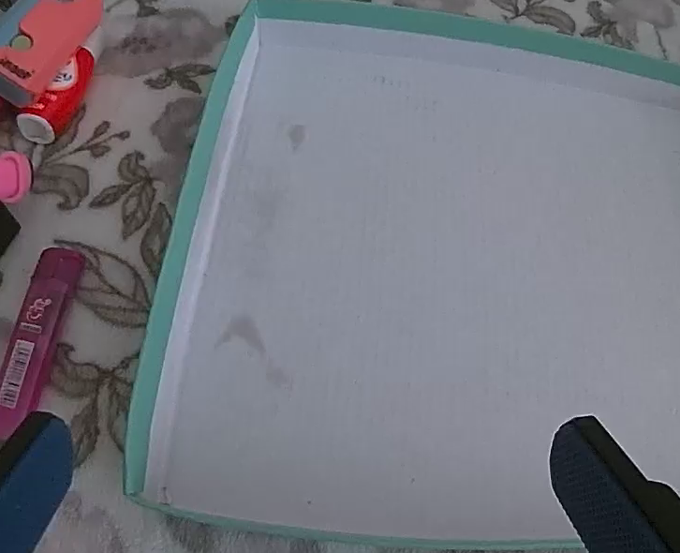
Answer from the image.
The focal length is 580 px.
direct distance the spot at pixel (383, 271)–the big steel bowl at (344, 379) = Big steel bowl not visible.
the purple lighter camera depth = 0.194 metres.
